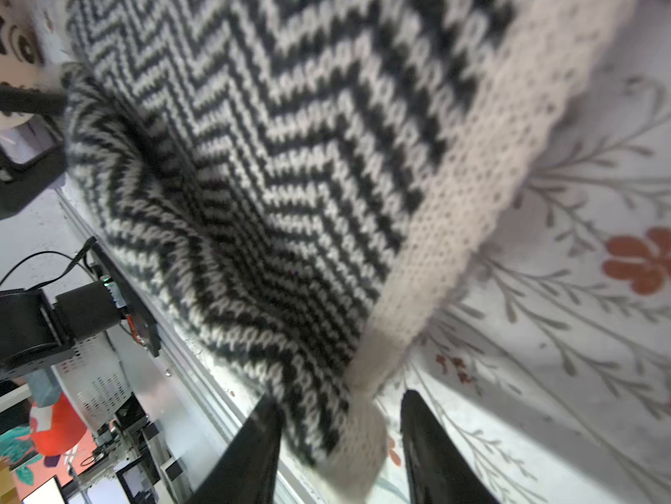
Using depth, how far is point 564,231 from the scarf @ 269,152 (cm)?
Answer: Close to 7.9 cm.
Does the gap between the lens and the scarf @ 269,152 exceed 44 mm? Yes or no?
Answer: Yes
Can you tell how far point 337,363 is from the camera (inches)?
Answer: It's 4.2 in away.
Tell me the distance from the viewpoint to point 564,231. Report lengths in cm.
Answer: It's roughly 6.4 cm from the lens.
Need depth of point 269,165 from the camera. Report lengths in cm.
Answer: It's 8.6 cm away.
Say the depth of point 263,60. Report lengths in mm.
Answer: The depth is 70 mm.
